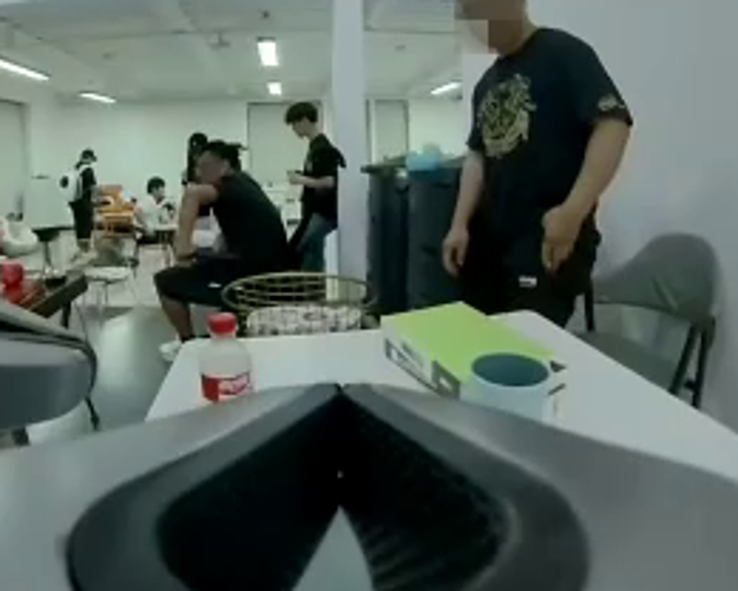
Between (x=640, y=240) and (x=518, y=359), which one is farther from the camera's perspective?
(x=640, y=240)

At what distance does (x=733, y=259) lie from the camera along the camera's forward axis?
3.671ft

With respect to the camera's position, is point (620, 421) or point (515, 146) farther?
point (515, 146)

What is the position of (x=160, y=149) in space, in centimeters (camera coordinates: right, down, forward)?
(-276.1, -182.6, 500.3)

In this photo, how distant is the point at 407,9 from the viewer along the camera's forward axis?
123.57 inches

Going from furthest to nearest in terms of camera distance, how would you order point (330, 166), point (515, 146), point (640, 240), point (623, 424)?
point (330, 166) > point (640, 240) > point (515, 146) > point (623, 424)

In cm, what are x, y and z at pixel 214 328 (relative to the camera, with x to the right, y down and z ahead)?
(-17.0, 4.1, 46.8)

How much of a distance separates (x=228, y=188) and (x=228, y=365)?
1.705 meters

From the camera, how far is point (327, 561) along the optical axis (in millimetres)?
356

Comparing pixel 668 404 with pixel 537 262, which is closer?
pixel 668 404

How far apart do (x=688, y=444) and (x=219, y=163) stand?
2119mm

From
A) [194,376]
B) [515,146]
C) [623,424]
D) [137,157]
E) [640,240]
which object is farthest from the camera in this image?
[137,157]

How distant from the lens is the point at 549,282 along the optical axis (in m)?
1.077

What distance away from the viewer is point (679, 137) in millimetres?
1217

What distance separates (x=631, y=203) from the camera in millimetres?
1506

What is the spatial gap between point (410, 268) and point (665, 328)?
1.049m

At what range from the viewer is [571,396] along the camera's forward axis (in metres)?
0.600

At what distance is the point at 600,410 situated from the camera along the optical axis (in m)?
0.559

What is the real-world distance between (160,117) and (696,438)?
594.7 centimetres

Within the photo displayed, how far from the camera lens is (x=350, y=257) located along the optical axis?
3.111 m

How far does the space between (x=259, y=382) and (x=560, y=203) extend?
846mm

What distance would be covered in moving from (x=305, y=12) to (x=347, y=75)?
1405 millimetres

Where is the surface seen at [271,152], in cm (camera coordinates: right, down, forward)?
(-132.3, -189.6, 542.2)
